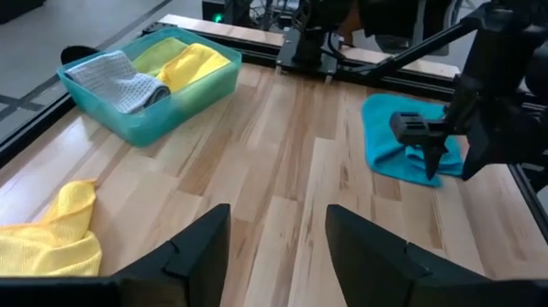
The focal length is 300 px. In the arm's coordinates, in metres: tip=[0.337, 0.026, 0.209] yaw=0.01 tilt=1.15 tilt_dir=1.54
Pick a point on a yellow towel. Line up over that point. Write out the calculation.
Yellow towel: at (47, 247)
Where the gripper would land: below the image
Offset right in the image: about -0.216 m
Offset up in the image: about 0.099 m
Image right, in the arm's axes = (cos(yaw), sin(yaw)) = (cos(0.01), sin(0.01)) = (1.000, 0.010)
Image up, in the arm's axes = (-sin(yaw), cos(yaw)) = (-0.010, 1.000)
Move = offset right * image right + offset up * image up = -0.216 * (1.000, 0.010) + 0.099 * (-0.010, 1.000) = (-0.217, 0.097) m
Target = tip + move = (0.337, 0.026) + (-0.217, 0.097) = (0.120, 0.123) m
Distance to move = sqrt((-0.217)^2 + 0.097^2) = 0.238 m
Lined up to begin with (within 0.02 m)? 0.238 >= 0.02, so no
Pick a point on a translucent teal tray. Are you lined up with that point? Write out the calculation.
Translucent teal tray: at (142, 126)
Where the gripper would land: below the image
Offset right in the image: about -0.161 m
Offset up in the image: about 0.282 m
Image right, in the arm's axes = (cos(yaw), sin(yaw)) = (cos(0.01), sin(0.01)) = (1.000, 0.010)
Image up, in the arm's axes = (-sin(yaw), cos(yaw)) = (-0.010, 1.000)
Move = offset right * image right + offset up * image up = -0.161 * (1.000, 0.010) + 0.282 * (-0.010, 1.000) = (-0.164, 0.280) m
Target = tip + move = (0.337, 0.026) + (-0.164, 0.280) = (0.173, 0.306) m
Distance to move = sqrt((-0.164)^2 + 0.280^2) = 0.324 m
Lined up (within 0.02 m)? 0.324 >= 0.02, so no
